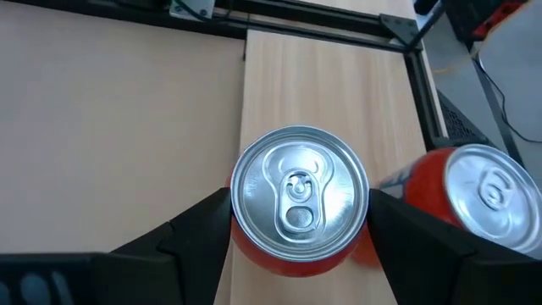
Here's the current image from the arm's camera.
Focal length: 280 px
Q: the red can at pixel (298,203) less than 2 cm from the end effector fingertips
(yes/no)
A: yes
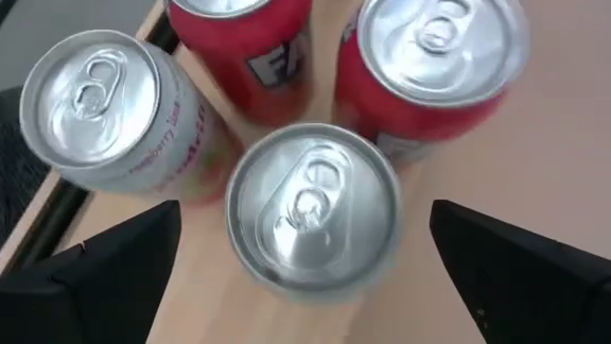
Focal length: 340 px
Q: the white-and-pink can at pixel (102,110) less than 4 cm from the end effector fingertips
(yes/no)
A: no
